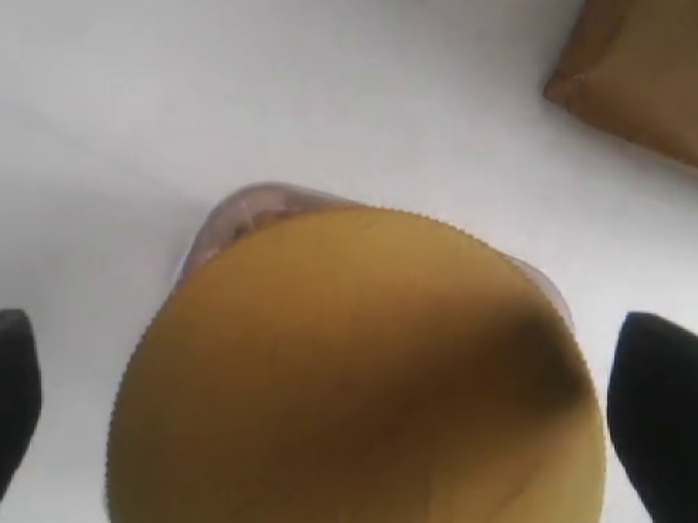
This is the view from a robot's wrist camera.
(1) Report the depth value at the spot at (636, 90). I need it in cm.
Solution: Estimated at 24.6cm.
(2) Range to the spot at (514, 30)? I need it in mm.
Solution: 308mm, roughly.
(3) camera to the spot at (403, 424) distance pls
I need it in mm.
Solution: It's about 134mm away.
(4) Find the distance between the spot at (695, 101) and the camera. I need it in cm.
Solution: Its depth is about 22.4cm.
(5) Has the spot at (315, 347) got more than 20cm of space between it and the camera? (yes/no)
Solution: No
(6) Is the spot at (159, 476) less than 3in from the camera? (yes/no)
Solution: No
